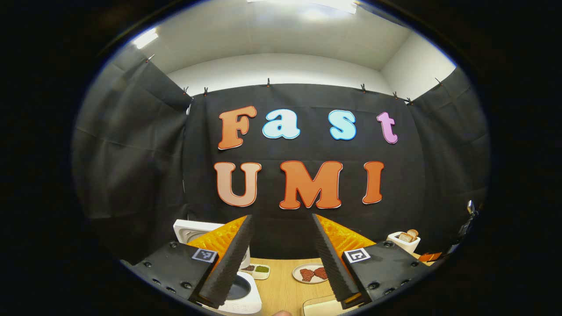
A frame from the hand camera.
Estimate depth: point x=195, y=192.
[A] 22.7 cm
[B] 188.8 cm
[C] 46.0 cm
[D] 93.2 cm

D

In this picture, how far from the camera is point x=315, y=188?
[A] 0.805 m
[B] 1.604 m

A

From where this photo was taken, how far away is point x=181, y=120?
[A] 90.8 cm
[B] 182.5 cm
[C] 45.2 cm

A

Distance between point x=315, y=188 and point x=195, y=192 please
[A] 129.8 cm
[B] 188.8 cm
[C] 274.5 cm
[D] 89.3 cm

D

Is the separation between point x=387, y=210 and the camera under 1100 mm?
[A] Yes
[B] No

A

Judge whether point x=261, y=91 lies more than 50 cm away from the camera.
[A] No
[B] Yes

B

